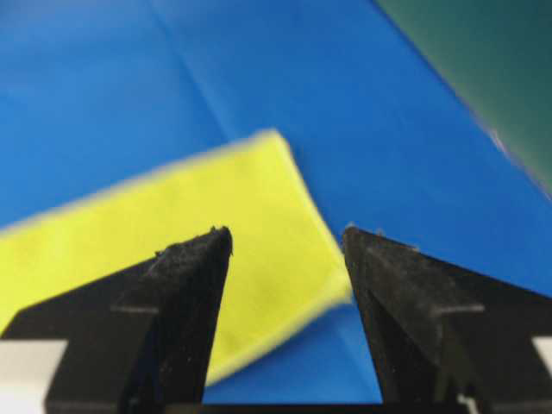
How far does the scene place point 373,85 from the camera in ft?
1.416

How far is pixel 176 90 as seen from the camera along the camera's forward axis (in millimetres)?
444

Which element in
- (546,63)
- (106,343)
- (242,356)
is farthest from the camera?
(546,63)

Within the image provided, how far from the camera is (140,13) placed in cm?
50.0

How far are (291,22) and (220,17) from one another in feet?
0.209

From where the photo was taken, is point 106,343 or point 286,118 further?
point 286,118

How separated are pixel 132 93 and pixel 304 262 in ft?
0.670

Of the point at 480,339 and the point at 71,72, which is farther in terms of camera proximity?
the point at 71,72

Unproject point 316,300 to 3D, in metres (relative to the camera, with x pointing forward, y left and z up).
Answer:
(0.338, -0.027, -0.052)

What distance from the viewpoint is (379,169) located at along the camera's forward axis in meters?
0.392

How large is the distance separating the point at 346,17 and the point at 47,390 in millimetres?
462

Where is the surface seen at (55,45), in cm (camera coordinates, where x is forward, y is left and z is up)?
(48.6, 18.8, 14.7)

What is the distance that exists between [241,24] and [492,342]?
0.452 metres

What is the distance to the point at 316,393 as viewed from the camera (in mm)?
314

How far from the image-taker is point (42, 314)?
0.082 meters

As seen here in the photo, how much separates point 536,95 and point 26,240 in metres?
0.388

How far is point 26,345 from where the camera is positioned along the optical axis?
0.073 metres

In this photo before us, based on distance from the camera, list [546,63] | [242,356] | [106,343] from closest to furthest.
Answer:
[106,343]
[242,356]
[546,63]

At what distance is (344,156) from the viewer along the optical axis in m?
0.399

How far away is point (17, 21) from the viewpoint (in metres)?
0.508

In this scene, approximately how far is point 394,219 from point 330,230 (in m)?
0.043

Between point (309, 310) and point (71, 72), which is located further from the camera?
point (71, 72)

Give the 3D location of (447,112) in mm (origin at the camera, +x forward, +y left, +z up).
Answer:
(417, -130, 76)
